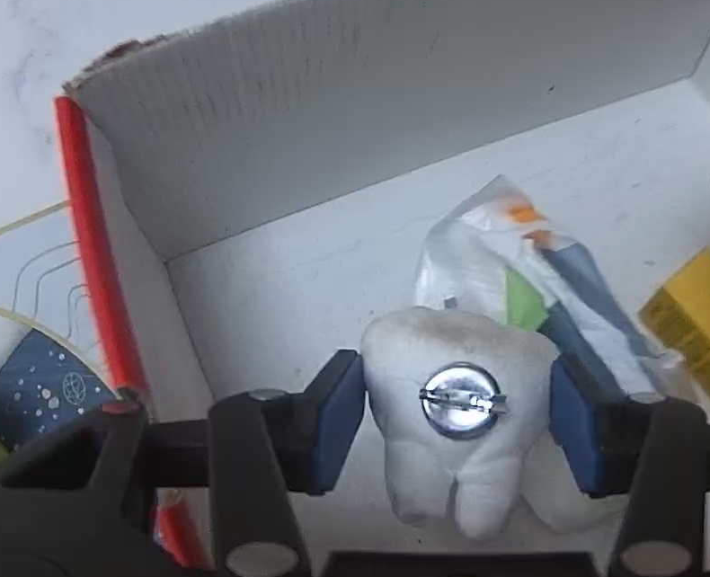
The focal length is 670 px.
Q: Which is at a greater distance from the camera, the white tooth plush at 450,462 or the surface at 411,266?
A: The surface at 411,266
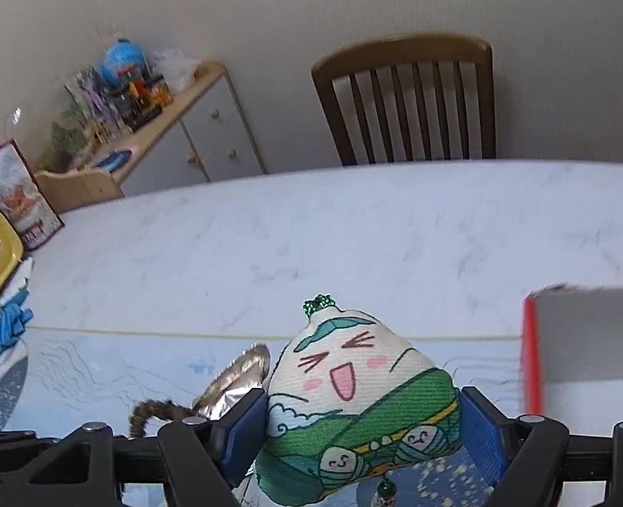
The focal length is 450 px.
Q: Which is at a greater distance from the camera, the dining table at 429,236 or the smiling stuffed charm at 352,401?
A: The dining table
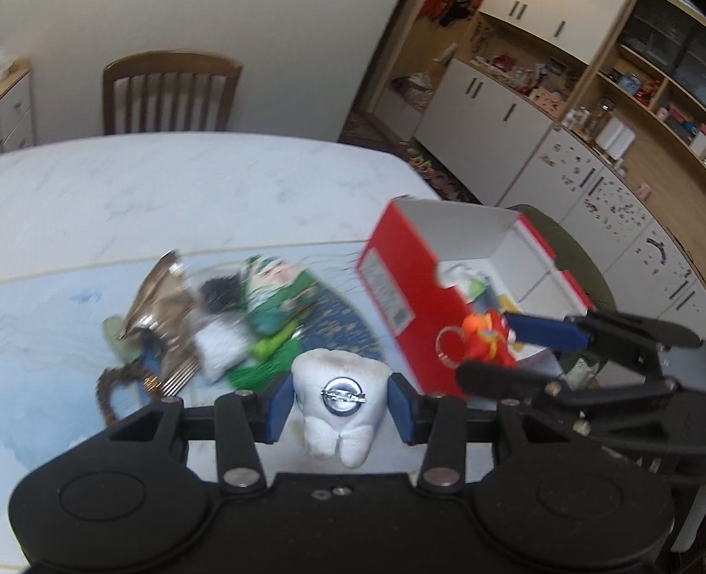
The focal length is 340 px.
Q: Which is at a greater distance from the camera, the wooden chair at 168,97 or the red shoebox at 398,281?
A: The wooden chair
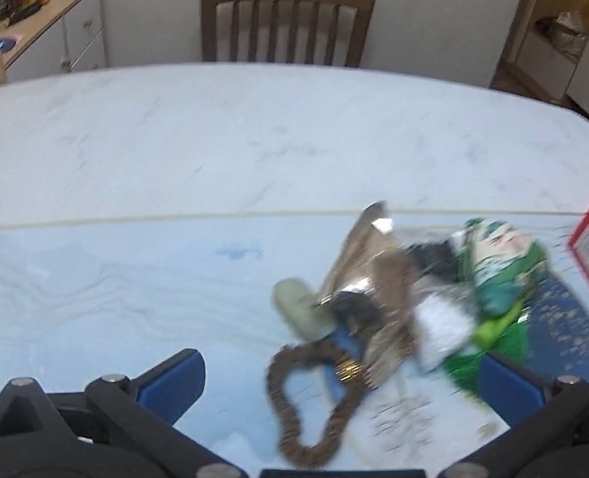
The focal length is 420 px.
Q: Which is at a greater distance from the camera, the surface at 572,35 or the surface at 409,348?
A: The surface at 572,35
